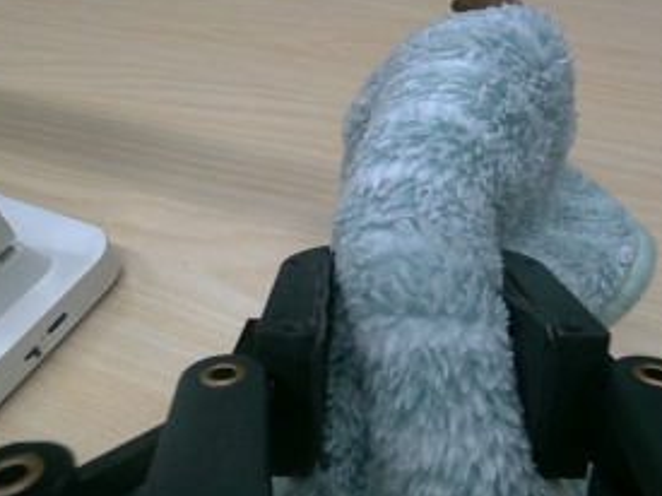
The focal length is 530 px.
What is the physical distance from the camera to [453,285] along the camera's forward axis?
0.265 feet

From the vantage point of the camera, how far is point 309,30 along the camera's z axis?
350 mm

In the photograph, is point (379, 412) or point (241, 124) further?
point (241, 124)

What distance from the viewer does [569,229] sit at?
139mm

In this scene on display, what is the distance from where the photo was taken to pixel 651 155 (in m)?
0.239

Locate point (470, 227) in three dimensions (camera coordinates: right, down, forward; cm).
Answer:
(2.3, -0.3, 8.6)

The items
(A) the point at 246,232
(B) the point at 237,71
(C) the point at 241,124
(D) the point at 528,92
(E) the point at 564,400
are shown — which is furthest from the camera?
(B) the point at 237,71

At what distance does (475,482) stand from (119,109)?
293mm

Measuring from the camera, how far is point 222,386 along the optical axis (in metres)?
0.066

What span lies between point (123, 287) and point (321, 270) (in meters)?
0.145

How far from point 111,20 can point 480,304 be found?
39.2 centimetres

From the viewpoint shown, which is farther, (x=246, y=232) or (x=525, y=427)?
(x=246, y=232)

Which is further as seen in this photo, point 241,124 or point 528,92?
point 241,124

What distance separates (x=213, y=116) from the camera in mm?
290

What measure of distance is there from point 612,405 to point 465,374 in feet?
0.064

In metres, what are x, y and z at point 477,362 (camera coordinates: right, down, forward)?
(0.022, 0.017, 0.076)

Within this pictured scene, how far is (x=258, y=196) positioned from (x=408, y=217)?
164mm

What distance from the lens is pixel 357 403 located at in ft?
0.274

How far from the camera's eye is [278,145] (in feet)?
0.876

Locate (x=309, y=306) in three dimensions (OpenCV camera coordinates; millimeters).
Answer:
(-3, 9, 79)

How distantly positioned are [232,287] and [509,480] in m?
0.153

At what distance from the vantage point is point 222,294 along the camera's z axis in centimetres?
20.5

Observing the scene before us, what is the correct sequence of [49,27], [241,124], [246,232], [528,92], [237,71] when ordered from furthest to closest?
1. [49,27]
2. [237,71]
3. [241,124]
4. [246,232]
5. [528,92]
